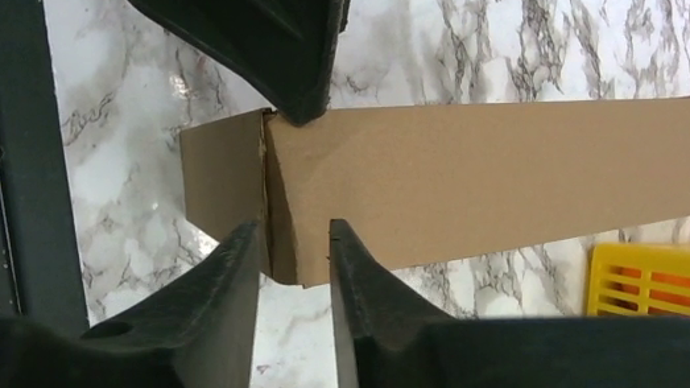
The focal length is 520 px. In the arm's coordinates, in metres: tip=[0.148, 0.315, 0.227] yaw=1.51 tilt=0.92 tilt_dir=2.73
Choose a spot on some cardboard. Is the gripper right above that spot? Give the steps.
Cardboard: pixel (436, 184)
Spot straight below the gripper: (235, 206)
Error right in the image ≈ 0.068 m
Error up in the image ≈ 0.009 m
Image right, in the arm's axes = (cos(yaw), sin(yaw)) = (cos(1.51), sin(1.51)) = (0.061, 0.998)
Image up, in the arm's axes = (-sin(yaw), cos(yaw)) = (-0.998, 0.061)
Move = error right × image right + error up × image up = 0.068 × (0.061, 0.998) + 0.009 × (-0.998, 0.061) = (-0.005, 0.068) m
Target = tip + move = (0.148, 0.315) + (-0.005, 0.068) = (0.143, 0.383) m
Length of the move = √((-0.005)² + 0.068²) = 0.068 m
Lined up (within 0.02 m)? 0.068 ≥ 0.02, so no
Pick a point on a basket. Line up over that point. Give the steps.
Basket: pixel (635, 279)
Spot straight below the gripper: (235, 206)
Error right in the image ≈ 0.380 m
Error up in the image ≈ -0.093 m
Image right, in the arm's axes = (cos(yaw), sin(yaw)) = (cos(1.51), sin(1.51)) = (0.061, 0.998)
Image up, in the arm's axes = (-sin(yaw), cos(yaw)) = (-0.998, 0.061)
Move = error right × image right + error up × image up = 0.380 × (0.061, 0.998) + (-0.093) × (-0.998, 0.061) = (0.116, 0.374) m
Target = tip + move = (0.148, 0.315) + (0.116, 0.374) = (0.264, 0.689) m
Length of the move = √(0.116² + 0.374²) = 0.392 m
Lined up to begin with (within 0.02 m)? 0.392 ≥ 0.02, so no
